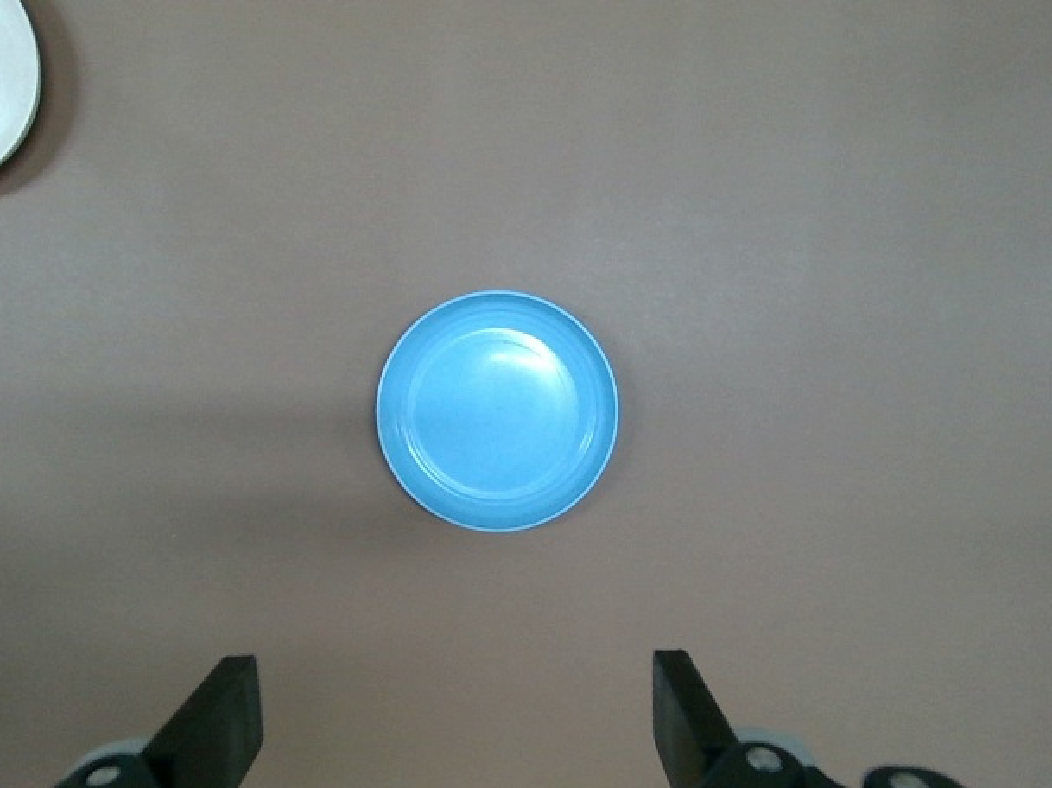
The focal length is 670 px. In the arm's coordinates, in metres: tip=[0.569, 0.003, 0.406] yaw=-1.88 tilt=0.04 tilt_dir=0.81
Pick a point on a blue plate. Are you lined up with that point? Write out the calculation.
Blue plate: pixel (496, 396)
Where the gripper would land: (501, 440)
Gap right in the image ≈ -0.004 m
Gap up in the image ≈ 0.038 m
Image right, in the arm's axes = (cos(yaw), sin(yaw)) = (cos(-1.88), sin(-1.88)) = (-0.304, -0.953)
Image up, in the arm's axes = (-sin(yaw), cos(yaw)) = (0.953, -0.304)
Move = gap right × image right + gap up × image up = -0.004 × (-0.304, -0.953) + 0.038 × (0.953, -0.304) = (0.037, -0.008) m
New position = tip + move = (0.569, 0.003) + (0.037, -0.008) = (0.606, -0.005) m
Distance to move = √(0.037² + (-0.008)²) = 0.038 m
Lined up (within 0.02 m)? 0.038 ≥ 0.02, so no
